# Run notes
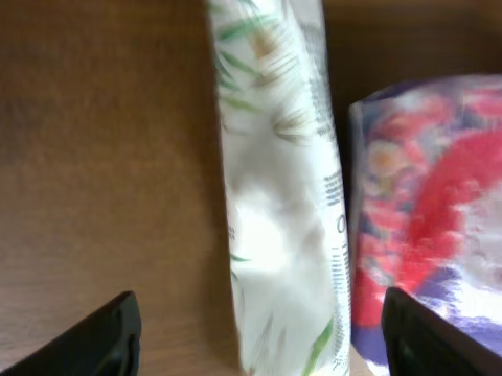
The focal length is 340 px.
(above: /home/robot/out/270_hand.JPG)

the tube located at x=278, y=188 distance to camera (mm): 122
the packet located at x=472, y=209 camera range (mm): 115
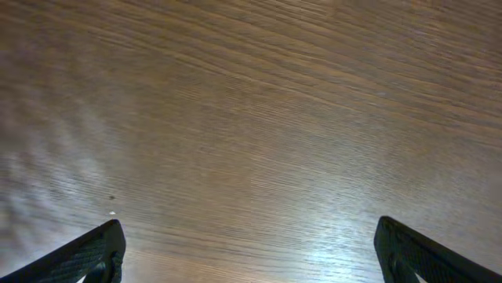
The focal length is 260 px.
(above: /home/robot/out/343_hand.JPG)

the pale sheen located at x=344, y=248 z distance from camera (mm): 229
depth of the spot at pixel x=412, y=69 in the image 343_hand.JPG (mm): 171
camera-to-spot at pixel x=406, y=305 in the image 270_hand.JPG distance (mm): 82
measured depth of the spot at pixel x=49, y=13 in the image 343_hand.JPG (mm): 163
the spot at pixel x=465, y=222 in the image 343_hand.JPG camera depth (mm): 216
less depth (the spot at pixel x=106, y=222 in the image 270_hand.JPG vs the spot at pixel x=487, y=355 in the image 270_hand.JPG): spot at pixel x=487, y=355 in the image 270_hand.JPG
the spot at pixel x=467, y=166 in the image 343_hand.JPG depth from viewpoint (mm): 197
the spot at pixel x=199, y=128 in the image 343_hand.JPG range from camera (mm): 190
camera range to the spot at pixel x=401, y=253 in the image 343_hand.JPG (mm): 79
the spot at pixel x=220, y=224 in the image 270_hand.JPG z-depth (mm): 165
